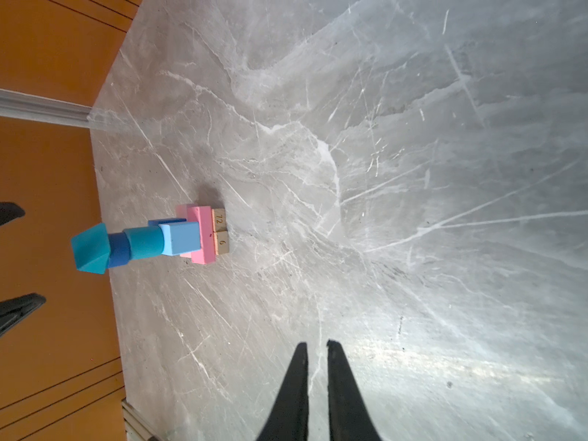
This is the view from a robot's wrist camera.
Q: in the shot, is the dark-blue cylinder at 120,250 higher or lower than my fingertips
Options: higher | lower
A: higher
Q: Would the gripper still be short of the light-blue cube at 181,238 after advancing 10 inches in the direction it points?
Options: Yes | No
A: No
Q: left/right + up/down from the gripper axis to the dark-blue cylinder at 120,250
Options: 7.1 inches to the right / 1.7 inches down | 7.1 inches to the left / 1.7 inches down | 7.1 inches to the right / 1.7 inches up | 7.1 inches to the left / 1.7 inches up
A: 7.1 inches to the left / 1.7 inches down
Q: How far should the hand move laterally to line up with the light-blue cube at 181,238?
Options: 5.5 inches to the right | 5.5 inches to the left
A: 5.5 inches to the left
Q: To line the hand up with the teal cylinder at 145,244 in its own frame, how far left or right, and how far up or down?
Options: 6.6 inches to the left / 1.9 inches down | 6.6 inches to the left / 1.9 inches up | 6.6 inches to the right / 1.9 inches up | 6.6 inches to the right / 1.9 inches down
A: 6.6 inches to the left / 1.9 inches down
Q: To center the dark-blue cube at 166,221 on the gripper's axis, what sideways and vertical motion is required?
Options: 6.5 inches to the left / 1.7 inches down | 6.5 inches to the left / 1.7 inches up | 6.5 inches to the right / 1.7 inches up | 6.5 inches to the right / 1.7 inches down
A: 6.5 inches to the left / 1.7 inches down
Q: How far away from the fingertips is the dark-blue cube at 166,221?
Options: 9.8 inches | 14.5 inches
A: 9.8 inches
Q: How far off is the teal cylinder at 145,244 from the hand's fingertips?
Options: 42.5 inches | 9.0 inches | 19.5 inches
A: 9.0 inches
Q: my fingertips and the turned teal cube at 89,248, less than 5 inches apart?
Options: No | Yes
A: No
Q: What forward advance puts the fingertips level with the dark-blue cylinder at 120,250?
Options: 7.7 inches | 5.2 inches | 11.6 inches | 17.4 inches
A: 5.2 inches
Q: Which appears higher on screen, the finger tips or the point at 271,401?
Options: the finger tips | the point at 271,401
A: the finger tips
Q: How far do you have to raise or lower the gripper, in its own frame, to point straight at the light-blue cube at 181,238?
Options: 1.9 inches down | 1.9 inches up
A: 1.9 inches down
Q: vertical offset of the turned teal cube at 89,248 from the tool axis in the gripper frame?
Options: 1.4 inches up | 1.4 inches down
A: 1.4 inches down
